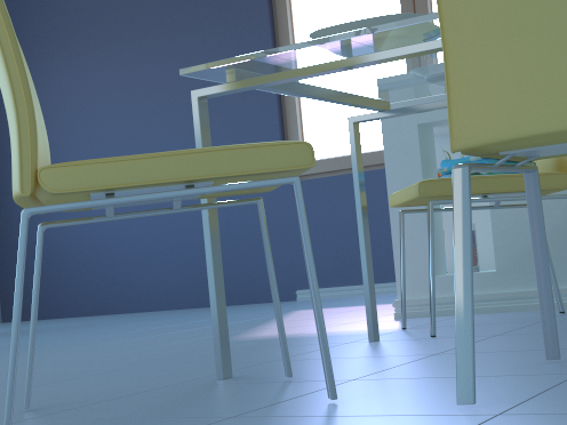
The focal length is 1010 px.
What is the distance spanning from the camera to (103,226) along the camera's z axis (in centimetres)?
686

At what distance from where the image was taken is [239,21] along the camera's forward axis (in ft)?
20.6

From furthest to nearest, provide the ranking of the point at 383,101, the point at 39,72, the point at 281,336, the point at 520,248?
the point at 39,72 → the point at 520,248 → the point at 383,101 → the point at 281,336

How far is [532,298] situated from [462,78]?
1.85 m

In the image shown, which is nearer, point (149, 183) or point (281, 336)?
point (149, 183)

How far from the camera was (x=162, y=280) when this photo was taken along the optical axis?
660cm

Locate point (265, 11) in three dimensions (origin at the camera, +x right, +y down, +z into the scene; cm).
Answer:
(-11, -121, 617)

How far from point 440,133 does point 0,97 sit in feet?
15.2

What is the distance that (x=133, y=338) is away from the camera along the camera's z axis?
3.64m

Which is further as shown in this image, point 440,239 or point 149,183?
point 440,239

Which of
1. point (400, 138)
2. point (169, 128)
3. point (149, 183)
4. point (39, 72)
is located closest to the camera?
point (149, 183)

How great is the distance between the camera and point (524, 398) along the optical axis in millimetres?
1309

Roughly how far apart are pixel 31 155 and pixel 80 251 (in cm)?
567

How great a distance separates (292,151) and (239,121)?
4.86 m

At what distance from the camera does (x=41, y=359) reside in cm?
300

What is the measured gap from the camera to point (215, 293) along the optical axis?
192 centimetres

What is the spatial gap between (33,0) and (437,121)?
470cm

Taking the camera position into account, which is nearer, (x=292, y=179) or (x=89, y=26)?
(x=292, y=179)

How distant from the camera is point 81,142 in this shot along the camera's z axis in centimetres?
696

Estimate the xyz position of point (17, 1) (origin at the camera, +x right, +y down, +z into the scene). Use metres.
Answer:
(-1.87, -1.48, 7.27)

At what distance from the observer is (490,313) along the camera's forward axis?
3.10 meters

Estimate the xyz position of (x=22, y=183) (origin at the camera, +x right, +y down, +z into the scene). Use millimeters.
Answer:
(-356, -39, 1400)

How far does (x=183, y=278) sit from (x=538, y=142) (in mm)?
5319
